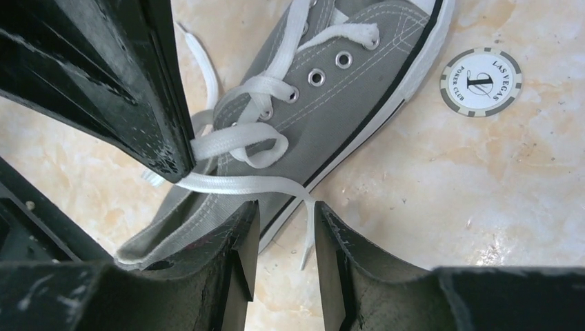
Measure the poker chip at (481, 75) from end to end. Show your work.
True size ≈ 4.0 cm
Endpoints: (481, 48), (481, 116)
Size in pixels = 116 - 48 = 68 px
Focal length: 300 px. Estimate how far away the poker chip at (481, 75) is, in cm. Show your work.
Depth = focal length × true size / size in pixels = 300 × 4.0 / 68 = 17.6 cm
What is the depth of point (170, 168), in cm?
12.2
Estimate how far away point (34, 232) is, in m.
0.305
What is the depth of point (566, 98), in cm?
15.5
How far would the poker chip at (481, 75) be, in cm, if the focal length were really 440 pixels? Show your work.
Depth = focal length × true size / size in pixels = 440 × 4.0 / 68 = 25.9 cm
